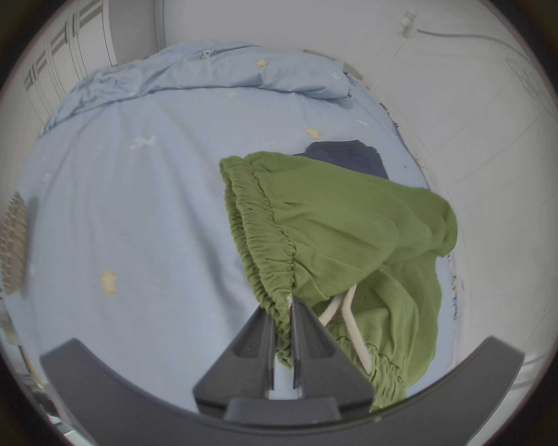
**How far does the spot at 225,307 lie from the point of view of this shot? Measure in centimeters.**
That's 15.0cm.

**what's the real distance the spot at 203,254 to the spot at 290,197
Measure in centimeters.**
Best guess: 12.0cm.

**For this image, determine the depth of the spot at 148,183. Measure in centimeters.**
Estimated at 17.6cm.

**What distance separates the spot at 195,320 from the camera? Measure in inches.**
Roughly 5.5in from the viewpoint.

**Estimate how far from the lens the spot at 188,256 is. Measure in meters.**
Its depth is about 0.160m.

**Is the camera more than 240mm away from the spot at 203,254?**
No

